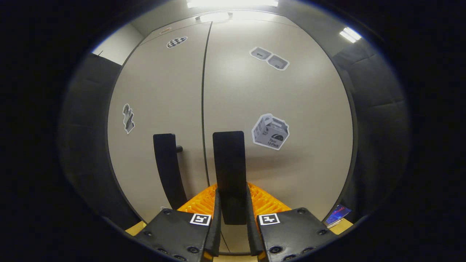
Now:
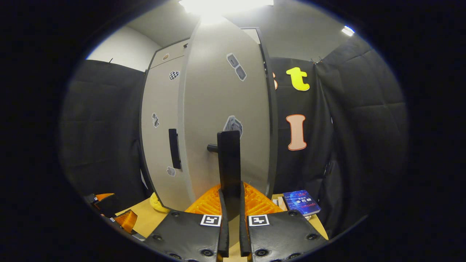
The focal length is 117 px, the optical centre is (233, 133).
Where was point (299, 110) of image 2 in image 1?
hidden
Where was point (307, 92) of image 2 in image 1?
hidden
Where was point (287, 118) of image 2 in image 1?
hidden
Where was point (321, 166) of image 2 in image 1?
hidden
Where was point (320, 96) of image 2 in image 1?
hidden
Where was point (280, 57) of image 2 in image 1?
hidden
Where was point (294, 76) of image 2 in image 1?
hidden
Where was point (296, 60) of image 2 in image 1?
hidden
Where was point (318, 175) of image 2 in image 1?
hidden
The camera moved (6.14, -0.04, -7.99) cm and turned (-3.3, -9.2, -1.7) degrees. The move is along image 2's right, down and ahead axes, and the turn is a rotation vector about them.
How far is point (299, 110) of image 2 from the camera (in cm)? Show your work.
In image 1: hidden, so can't triangulate
Depth ~ 83.1 cm
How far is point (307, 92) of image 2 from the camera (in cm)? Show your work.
In image 1: hidden, so can't triangulate
Depth ~ 80.6 cm
